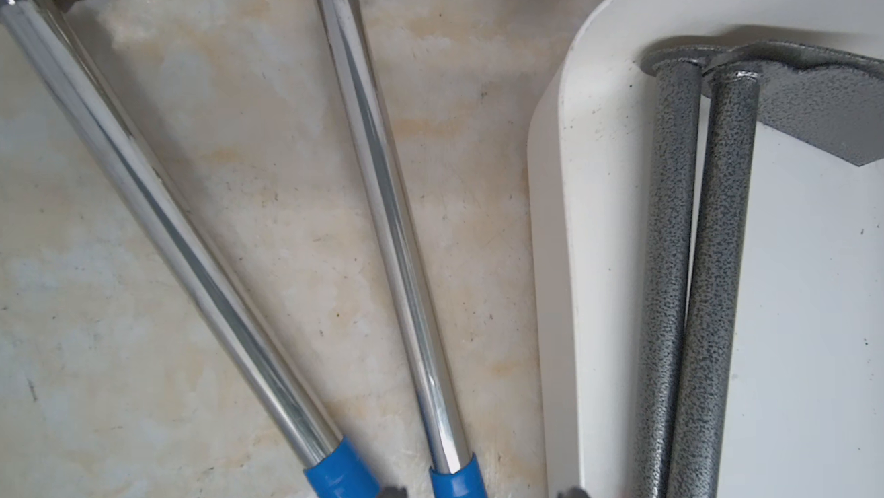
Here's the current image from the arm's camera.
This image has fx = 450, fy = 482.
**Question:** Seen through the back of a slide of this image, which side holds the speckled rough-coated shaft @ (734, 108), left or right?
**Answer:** left

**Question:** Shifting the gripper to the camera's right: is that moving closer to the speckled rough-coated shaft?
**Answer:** yes

